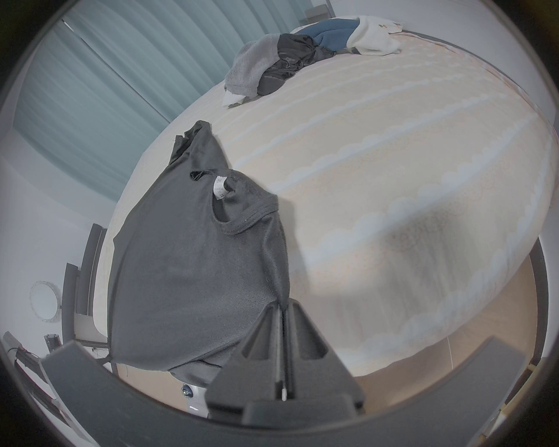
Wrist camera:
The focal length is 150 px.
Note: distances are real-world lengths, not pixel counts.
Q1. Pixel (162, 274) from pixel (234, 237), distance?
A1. Pixel (234, 237) lies at a distance from pixel (162, 274) of about 136 mm.

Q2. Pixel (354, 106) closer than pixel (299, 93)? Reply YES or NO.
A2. YES

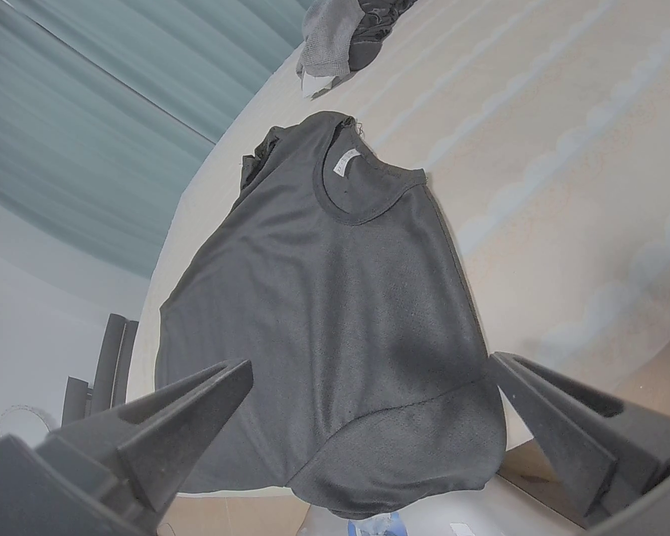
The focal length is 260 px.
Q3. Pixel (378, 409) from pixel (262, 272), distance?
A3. Pixel (262, 272) lies at a distance from pixel (378, 409) of about 213 mm.

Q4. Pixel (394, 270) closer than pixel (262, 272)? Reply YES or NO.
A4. YES

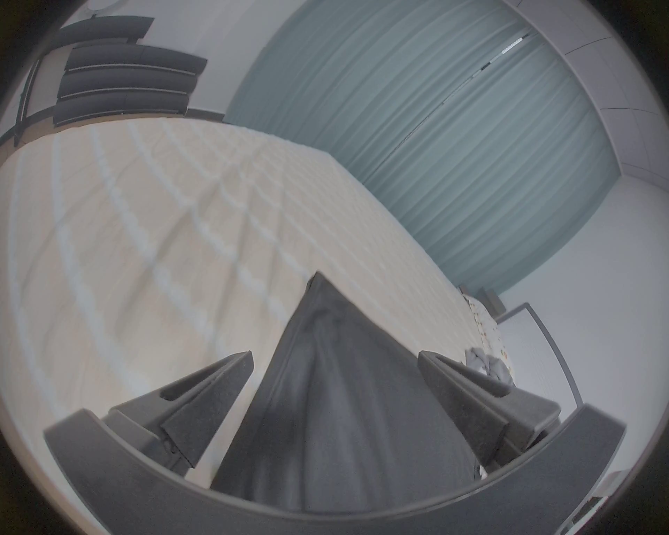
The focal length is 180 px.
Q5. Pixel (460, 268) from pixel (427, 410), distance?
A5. Pixel (427, 410) lies at a distance from pixel (460, 268) of about 1621 mm.

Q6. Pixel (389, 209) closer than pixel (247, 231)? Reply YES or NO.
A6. NO

